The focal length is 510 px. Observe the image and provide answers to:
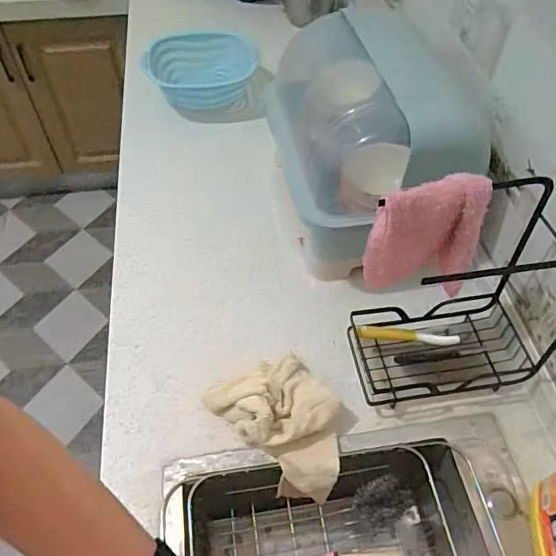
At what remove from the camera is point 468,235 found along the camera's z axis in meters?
0.592

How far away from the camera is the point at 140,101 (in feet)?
3.572

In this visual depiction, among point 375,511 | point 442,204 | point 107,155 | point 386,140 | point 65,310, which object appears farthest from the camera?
point 107,155

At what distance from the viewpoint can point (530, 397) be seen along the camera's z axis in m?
0.713

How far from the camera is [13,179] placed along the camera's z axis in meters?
2.049

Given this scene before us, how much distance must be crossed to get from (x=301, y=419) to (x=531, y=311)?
34.9cm

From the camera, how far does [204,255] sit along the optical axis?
908 mm

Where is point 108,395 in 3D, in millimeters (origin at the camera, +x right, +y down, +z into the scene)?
(-237, 165, 715)

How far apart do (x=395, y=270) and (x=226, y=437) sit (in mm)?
309

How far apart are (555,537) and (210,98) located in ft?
3.207

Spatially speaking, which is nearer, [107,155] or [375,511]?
[375,511]

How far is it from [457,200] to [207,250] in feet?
1.582

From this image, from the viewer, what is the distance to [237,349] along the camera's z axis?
0.773 meters

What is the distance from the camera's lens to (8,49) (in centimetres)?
171.5

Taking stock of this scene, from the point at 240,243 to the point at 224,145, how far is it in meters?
0.284

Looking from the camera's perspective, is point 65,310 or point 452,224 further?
point 65,310

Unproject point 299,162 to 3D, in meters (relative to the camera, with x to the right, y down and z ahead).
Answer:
(0.039, -0.213, 0.943)

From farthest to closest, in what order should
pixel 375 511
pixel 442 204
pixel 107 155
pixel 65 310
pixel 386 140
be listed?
pixel 107 155 → pixel 65 310 → pixel 386 140 → pixel 375 511 → pixel 442 204

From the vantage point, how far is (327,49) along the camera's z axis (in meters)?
0.931

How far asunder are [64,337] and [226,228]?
98.9 centimetres

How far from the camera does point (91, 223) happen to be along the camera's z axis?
6.985 feet

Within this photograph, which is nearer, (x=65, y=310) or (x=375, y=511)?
(x=375, y=511)

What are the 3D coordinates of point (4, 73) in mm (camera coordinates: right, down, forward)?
(-949, -709, 1781)
